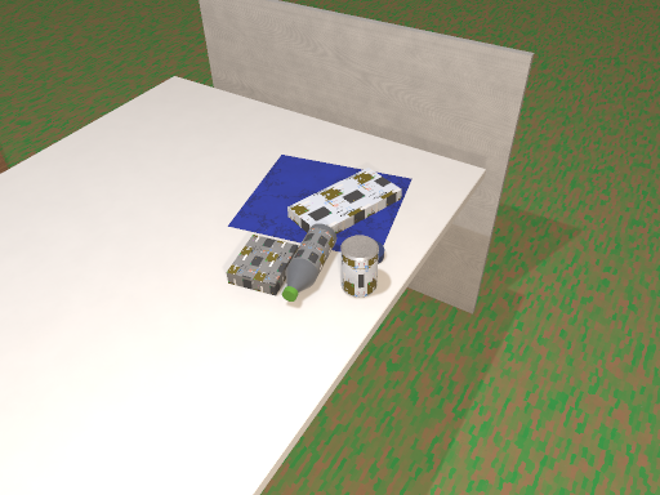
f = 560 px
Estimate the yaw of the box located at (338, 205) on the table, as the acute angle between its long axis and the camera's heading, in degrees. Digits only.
53

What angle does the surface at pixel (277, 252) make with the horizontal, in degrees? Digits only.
0

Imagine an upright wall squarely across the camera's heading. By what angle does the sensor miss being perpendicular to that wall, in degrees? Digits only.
48

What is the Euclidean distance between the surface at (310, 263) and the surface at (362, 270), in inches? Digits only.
5

